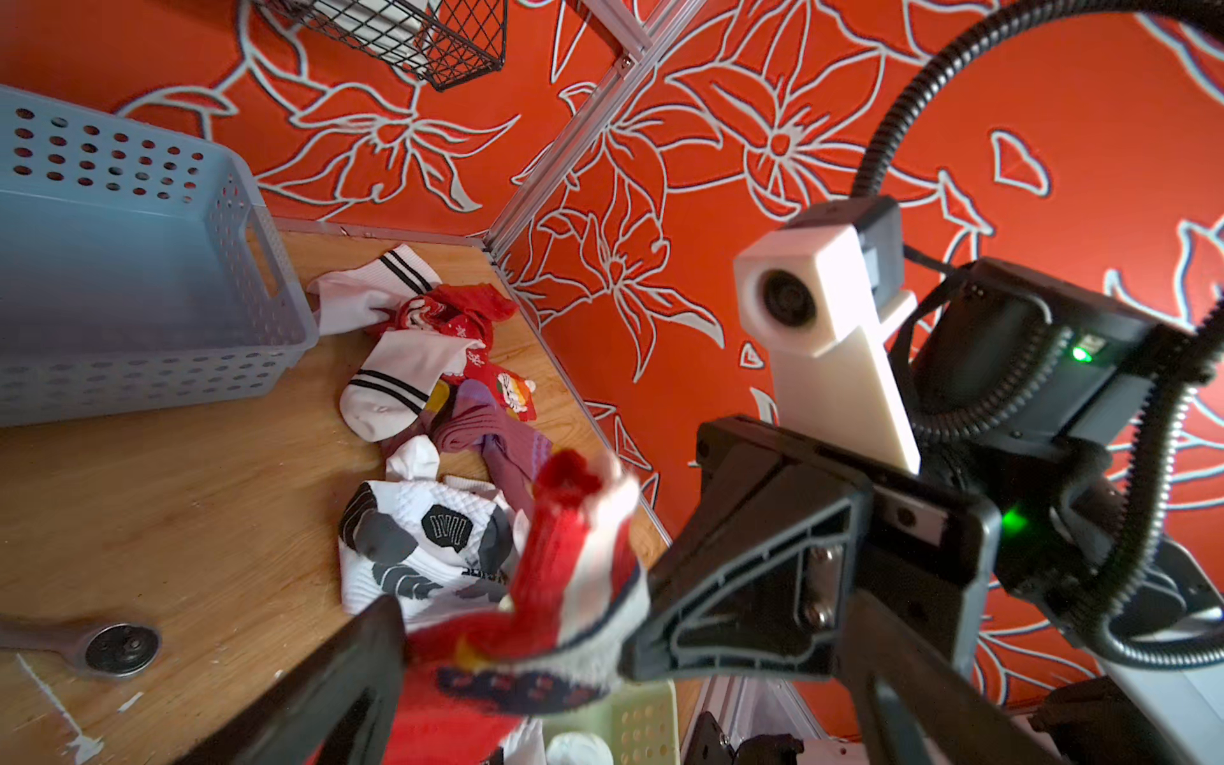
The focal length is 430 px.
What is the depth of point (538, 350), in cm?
70.6
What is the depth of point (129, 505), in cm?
28.1
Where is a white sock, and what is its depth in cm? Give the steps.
Location: (384, 396)
Edge pixels: (375, 346), (428, 397)
Span in the image = √((428 - 375)² + (397 - 346)²) = 74 px
Physical span ≈ 7.7 cm
Depth = focal length × physical span / span in the image = 430 × 7.7 / 74 = 44.7 cm
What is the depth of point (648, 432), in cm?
76.0
